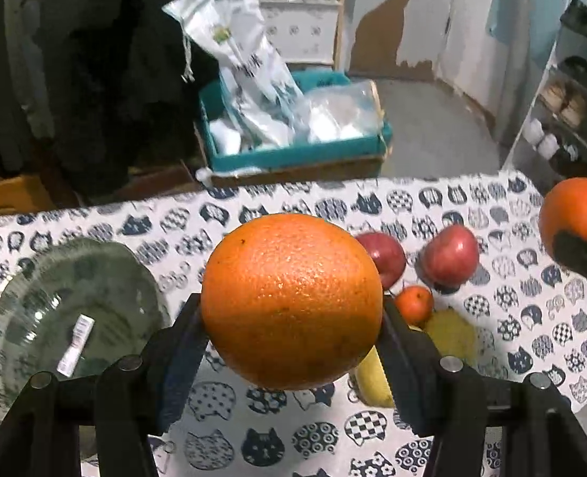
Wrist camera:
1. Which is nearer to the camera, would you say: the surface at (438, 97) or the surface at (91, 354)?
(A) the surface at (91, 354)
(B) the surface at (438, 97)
A
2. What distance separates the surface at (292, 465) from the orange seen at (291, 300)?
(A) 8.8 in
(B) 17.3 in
A
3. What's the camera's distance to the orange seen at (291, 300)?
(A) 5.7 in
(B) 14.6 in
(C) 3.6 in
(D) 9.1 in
C
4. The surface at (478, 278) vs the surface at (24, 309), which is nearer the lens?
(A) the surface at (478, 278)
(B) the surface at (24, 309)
B
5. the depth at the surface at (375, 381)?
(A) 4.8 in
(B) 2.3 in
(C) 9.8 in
C
